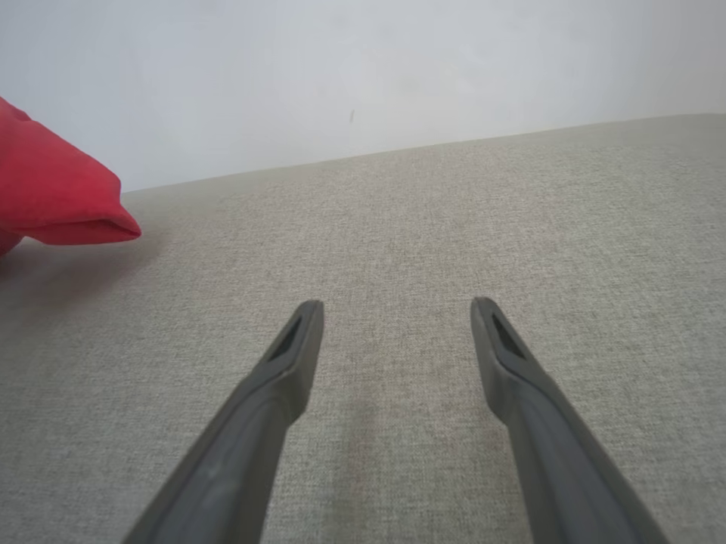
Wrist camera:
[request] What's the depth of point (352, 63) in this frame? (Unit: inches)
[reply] 18.8
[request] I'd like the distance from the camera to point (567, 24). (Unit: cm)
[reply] 40.5
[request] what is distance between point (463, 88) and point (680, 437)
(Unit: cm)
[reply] 46.3
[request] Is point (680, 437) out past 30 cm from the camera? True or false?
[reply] false
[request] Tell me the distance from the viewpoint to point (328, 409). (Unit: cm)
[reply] 15.7
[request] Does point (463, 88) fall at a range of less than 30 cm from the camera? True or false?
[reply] false
